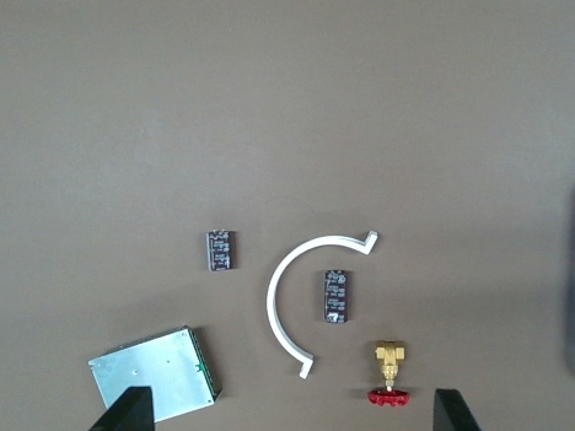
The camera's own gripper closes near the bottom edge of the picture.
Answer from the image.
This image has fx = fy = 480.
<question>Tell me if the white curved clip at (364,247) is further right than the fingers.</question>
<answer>yes</answer>
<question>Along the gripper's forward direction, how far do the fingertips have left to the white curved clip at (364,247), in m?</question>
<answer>around 0.409 m</answer>
